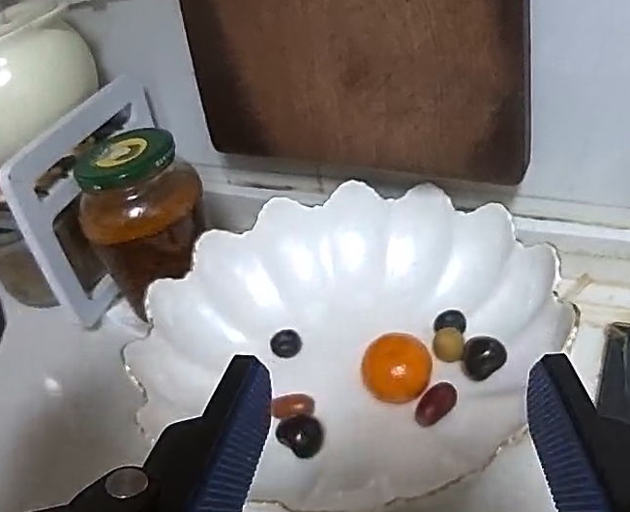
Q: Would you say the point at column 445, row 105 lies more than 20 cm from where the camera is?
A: yes
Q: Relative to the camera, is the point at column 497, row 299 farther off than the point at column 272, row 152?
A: no
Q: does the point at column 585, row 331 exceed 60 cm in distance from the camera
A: no
